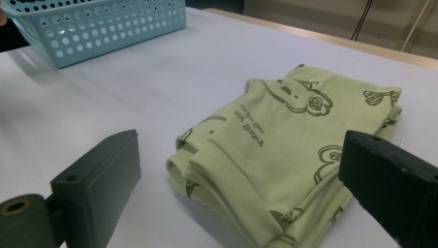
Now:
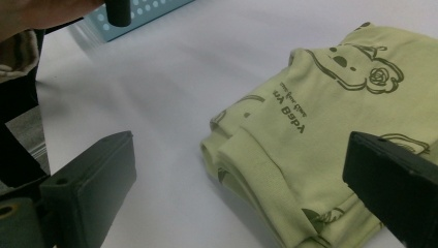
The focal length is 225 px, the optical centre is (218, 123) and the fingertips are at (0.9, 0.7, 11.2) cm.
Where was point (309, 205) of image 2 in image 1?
[274, 207]
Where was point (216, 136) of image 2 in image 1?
[183, 153]
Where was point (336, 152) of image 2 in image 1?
[291, 162]
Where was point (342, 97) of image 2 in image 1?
[290, 118]
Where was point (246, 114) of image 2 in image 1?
[211, 131]
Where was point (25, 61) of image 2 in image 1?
out of view
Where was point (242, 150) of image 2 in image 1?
[212, 158]
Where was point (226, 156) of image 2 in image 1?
[198, 165]
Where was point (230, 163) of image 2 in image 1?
[202, 173]
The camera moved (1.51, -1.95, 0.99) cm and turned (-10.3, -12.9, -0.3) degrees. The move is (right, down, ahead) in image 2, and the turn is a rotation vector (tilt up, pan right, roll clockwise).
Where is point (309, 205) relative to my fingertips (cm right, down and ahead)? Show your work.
In image 1: (274, 207)
Lens distortion: small
Without the rotation = (274, 207) rotated by (10.3, 12.9, 0.3) degrees = (327, 169)
Disparity in y = 169 − 205 = -36 px
Pixels from centre = 169 − 123 = 46 px
Depth = (focal length × move down − pixels from centre × move ahead) ÷ disparity = (225 × (-1.95) − 46 × 0.99) ÷ (-36) = (-438.75 − 45.54) ÷ (-36) = -484.29 ÷ (-36) = 13.5 cm
Right of the camera = (x − centre x) × depth ÷ focal length = (309 − 218) × 13.5 ÷ 225 = 5.5 cm
Down from the camera = (y − centre y) × depth ÷ focal length = (205 − 123) × 13.5 ÷ 225 = 4.9 cm
From the fingertips = (right, down, depth) − fingertips = (5.5, 4.9, 13.5) − (0.9, 0.7, 11.2) = (4.6, 4.2, 2.3) cm
Would the fingertips close on that exact spot? no
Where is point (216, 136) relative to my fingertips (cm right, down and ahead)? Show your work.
In image 1: (183, 153)
Lens distortion: small
Without the rotation = (183, 153) rotated by (10.3, 12.9, 0.3) degrees = (234, 112)
Disparity in y = 112 − 136 = -24 px
Pixels from centre = 112 − 123 = -11 px
Depth = (focal length × move down − pixels from centre × move ahead) ÷ disparity = (225 × (-1.95) − (-11) × 0.99) ÷ (-24) = (-438.75 − (-10.89)) ÷ (-24) = -427.86 ÷ (-24) = 17.8 cm
Right of the camera = (x − centre x) × depth ÷ focal length = (216 − 218) × 17.8 ÷ 225 = -0.2 cm
Down from the camera = (y − centre y) × depth ÷ focal length = (136 − 123) × 17.8 ÷ 225 = 1.0 cm
From the fingertips = (right, down, depth) − fingertips = (-0.2, 1.0, 17.8) − (0.9, 0.7, 11.2) = (-1.1, 0.3, 6.6) cm
Would the fingertips close on that exact spot? no
